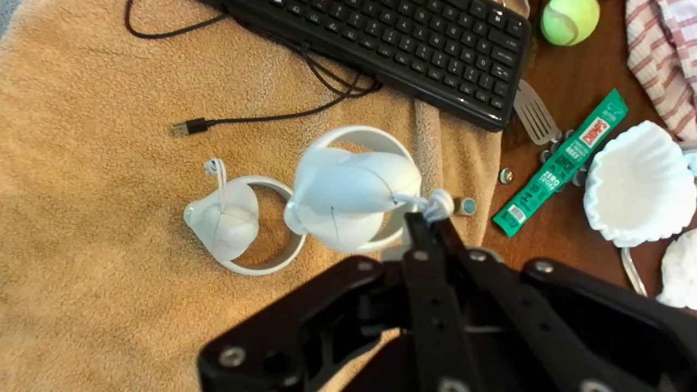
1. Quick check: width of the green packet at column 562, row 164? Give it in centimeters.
3.5 centimeters
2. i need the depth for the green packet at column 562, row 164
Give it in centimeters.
48.7 centimeters
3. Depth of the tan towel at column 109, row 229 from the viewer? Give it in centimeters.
35.5 centimeters
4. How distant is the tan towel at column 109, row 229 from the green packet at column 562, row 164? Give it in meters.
0.495 meters
